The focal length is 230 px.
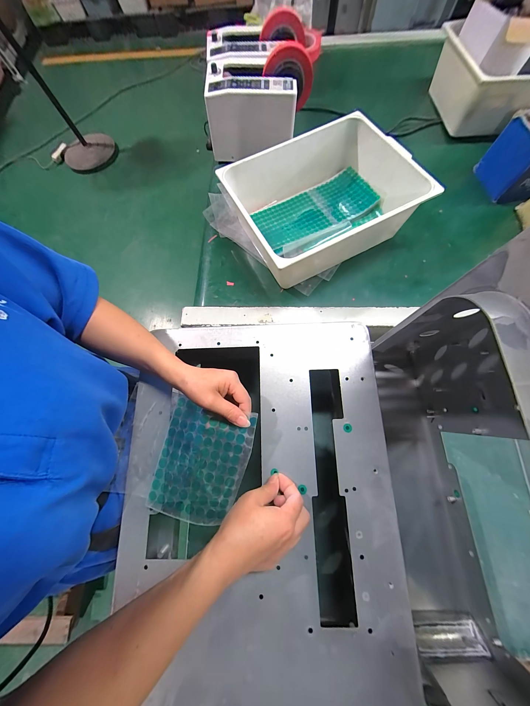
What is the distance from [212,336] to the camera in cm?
35.0

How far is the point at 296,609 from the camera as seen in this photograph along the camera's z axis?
257 mm

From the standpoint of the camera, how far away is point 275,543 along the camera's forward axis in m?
0.220

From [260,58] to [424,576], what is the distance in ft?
3.609

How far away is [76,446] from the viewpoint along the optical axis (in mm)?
193

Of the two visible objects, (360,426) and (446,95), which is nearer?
(360,426)

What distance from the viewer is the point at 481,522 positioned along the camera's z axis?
384mm

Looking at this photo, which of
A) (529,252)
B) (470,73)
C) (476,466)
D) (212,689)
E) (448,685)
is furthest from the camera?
(470,73)

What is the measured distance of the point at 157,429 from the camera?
30.9 centimetres

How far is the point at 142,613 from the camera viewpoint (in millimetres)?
193

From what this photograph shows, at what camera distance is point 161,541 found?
37.1cm

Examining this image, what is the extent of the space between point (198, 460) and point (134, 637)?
140 millimetres

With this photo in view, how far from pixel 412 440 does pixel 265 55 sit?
35.82 inches

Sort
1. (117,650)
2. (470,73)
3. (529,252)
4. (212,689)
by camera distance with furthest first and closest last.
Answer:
(470,73) > (212,689) > (117,650) > (529,252)

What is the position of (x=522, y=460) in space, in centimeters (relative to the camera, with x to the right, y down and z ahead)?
(46.3, 19.3, 40.6)

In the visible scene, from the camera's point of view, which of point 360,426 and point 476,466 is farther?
point 476,466

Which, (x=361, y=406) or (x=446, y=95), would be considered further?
(x=446, y=95)

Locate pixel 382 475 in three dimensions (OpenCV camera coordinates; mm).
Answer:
(152, 159, 292)

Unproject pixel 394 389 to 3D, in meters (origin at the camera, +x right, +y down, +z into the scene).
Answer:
(0.260, 0.073, 0.452)

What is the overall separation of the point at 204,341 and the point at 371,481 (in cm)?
30.0

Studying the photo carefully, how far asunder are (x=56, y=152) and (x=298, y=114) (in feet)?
6.774

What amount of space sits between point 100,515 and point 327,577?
36.4cm

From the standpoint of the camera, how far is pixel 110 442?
9.42 inches
